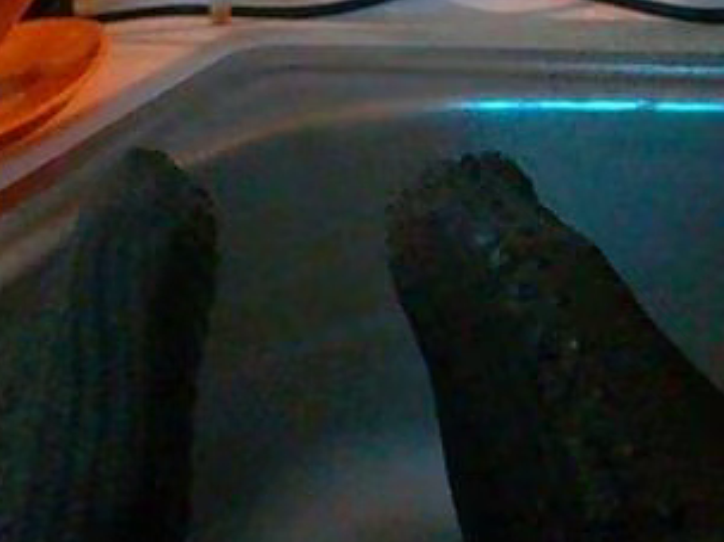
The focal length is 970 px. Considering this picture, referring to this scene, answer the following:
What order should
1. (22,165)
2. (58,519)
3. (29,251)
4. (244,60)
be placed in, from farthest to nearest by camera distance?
1. (244,60)
2. (22,165)
3. (29,251)
4. (58,519)

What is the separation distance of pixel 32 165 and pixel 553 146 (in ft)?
0.593

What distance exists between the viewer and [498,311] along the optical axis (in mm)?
79

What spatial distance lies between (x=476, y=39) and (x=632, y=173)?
0.095 metres

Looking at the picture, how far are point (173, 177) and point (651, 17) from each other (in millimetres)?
327

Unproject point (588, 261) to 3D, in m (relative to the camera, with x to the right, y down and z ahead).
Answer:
(0.018, -0.001, 0.081)

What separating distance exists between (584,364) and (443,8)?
372 mm

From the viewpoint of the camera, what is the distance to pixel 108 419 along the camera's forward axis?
64mm

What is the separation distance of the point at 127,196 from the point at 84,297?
0.85 inches

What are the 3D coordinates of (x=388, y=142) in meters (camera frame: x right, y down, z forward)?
(0.009, -0.047, 0.351)

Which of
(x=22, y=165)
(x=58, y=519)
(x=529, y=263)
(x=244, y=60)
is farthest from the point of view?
(x=244, y=60)

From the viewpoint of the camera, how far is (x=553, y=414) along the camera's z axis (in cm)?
6.9

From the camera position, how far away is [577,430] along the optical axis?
6.7cm

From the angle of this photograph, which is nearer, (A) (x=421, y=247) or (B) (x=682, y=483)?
(B) (x=682, y=483)

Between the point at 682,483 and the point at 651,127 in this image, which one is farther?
the point at 651,127

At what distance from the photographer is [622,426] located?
0.066 m

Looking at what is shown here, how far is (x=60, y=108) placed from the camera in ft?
1.142

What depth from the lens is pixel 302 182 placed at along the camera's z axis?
0.347 m

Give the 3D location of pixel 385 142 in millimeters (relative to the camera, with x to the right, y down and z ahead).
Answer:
(8, -47, 351)

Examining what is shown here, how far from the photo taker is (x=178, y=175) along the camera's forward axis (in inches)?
3.94

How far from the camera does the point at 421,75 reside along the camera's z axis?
1.190ft

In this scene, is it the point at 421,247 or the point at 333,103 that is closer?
the point at 421,247

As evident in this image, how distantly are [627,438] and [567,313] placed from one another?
11 millimetres
